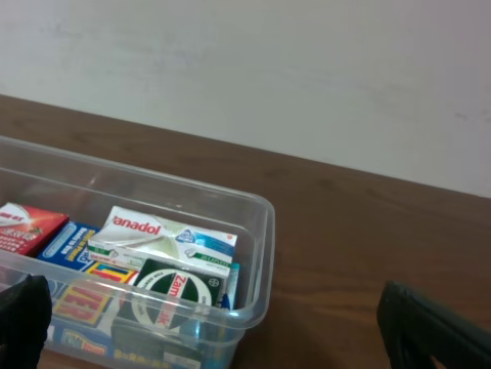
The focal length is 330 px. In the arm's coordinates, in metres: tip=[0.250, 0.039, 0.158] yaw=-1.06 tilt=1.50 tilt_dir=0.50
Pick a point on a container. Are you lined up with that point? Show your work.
Container: pixel (38, 175)
Going straight down, the gripper lands: below the picture
Offset right in the picture ≈ -0.166 m
Offset up in the picture ≈ 0.220 m
Picture right, in the arm's axes = (cos(yaw), sin(yaw)) = (cos(-1.06), sin(-1.06)) = (0.489, -0.872)
Picture up, in the arm's axes = (-sin(yaw), cos(yaw)) = (0.872, 0.489)
Move = offset right × picture right + offset up × picture up = -0.166 × (0.489, -0.872) + 0.220 × (0.872, 0.489) = (0.111, 0.252) m
New position = tip + move = (0.250, 0.039) + (0.111, 0.252) = (0.361, 0.291) m
Length of the move = √(0.111² + 0.252²) = 0.275 m
Lined up (within 0.02 m)? 0.275 ≥ 0.02, so no
